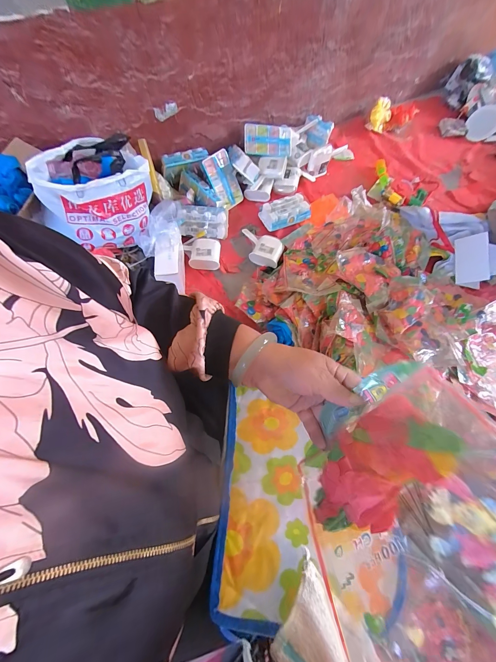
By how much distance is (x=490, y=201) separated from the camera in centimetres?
116.8

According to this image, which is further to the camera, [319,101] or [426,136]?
[426,136]

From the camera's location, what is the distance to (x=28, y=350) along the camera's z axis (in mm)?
166

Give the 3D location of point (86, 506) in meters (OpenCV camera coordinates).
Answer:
(-0.096, 0.103, 0.158)

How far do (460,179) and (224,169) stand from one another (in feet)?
3.531

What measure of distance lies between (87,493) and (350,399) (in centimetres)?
24.4

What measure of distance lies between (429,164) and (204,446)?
161.5cm

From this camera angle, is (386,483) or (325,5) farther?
(325,5)

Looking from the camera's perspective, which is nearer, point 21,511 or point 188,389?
point 21,511

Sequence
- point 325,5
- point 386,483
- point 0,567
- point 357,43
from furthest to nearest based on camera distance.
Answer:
1. point 357,43
2. point 325,5
3. point 386,483
4. point 0,567

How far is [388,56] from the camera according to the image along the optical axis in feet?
3.675

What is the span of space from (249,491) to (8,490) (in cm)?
26.2

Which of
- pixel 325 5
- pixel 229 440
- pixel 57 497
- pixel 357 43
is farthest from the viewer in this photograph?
pixel 357 43

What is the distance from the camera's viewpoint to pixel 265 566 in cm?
28.5

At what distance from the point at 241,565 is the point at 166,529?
0.528 feet

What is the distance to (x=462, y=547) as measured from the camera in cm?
17.1

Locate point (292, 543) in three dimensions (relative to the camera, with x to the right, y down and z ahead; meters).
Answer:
(0.049, 0.233, 0.293)

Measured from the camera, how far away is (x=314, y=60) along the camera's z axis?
96.3 cm

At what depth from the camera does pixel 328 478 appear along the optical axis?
0.260 metres

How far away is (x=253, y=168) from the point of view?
997mm

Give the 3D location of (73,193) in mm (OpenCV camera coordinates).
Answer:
(-403, -317, 618)

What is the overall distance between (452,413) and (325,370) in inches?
27.87

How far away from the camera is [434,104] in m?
1.380
